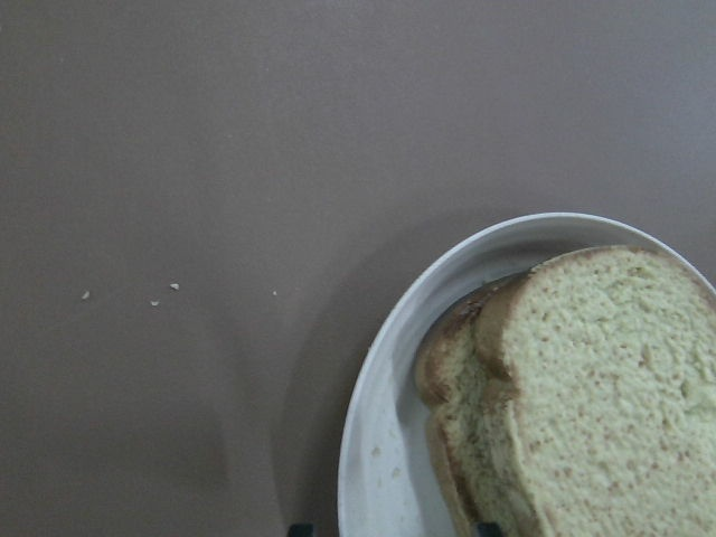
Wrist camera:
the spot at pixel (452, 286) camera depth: 0.21 metres
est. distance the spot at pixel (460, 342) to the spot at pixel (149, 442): 0.11 metres
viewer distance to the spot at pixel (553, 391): 0.18 metres
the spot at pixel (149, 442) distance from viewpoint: 0.18 metres
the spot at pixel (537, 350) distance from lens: 0.18 metres
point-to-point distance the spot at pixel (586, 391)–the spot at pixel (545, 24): 0.18 metres
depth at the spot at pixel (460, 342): 0.19 metres
